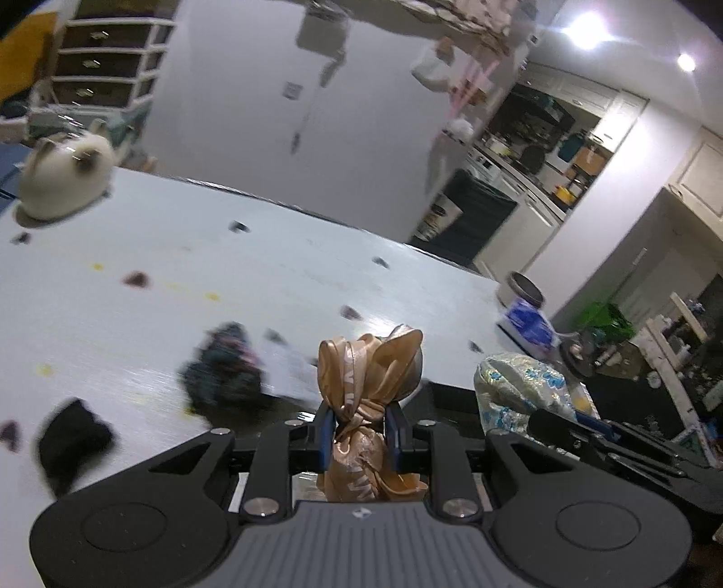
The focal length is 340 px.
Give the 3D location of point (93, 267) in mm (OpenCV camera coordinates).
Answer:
(-331, -77, 314)

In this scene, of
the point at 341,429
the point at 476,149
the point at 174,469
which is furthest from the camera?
the point at 476,149

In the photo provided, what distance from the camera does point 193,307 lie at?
356 mm

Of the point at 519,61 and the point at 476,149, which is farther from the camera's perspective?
the point at 476,149

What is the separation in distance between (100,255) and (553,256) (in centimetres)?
216.9

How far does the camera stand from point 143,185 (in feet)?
1.491

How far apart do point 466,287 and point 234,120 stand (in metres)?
0.919

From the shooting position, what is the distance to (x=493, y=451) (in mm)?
84

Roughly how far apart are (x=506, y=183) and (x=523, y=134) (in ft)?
3.116

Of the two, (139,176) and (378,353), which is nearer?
(378,353)

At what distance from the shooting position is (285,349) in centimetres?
32.1

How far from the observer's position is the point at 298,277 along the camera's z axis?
0.472m

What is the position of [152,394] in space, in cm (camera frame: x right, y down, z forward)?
(-19.5, 6.1, 26.9)

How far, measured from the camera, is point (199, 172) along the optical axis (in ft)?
3.345

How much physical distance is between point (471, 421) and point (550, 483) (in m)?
0.358

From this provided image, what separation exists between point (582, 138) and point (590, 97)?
1.742ft

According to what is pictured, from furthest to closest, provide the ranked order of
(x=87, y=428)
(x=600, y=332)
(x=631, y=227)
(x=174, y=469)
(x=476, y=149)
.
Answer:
(x=476, y=149), (x=600, y=332), (x=631, y=227), (x=87, y=428), (x=174, y=469)

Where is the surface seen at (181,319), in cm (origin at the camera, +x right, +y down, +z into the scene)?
(-20.0, -1.2, 33.8)

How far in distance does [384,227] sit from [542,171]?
2.177 meters

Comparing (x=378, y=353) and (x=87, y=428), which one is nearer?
(x=378, y=353)

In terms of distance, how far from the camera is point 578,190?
1797 mm

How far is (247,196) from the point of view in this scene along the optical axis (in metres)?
0.564

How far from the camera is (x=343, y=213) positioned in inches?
48.99
